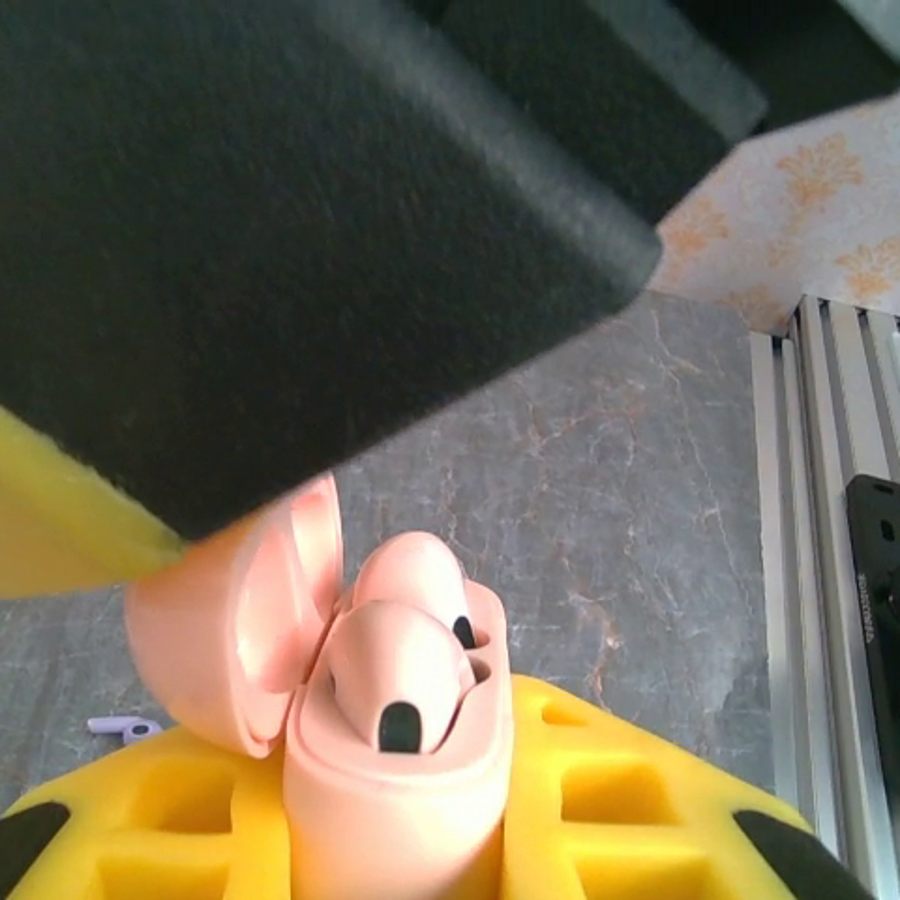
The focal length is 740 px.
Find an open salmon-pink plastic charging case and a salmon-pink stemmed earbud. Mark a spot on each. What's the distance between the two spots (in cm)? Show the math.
Open salmon-pink plastic charging case: pixel (396, 825), depth ≈ 5.7 cm
Salmon-pink stemmed earbud: pixel (394, 670), depth ≈ 6.1 cm
Difference in the image plane ≈ 1.1 cm
Depth difference = 6.1 - 5.7 = 0.4 cm
Total distance = sqrt(difference in the image plane^2 + depth difference^2) = sqrt(1.1^2 + 0.4^2) = 1.2 cm
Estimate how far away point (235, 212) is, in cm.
4.0
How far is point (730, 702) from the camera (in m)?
0.338
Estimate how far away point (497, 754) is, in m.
0.061
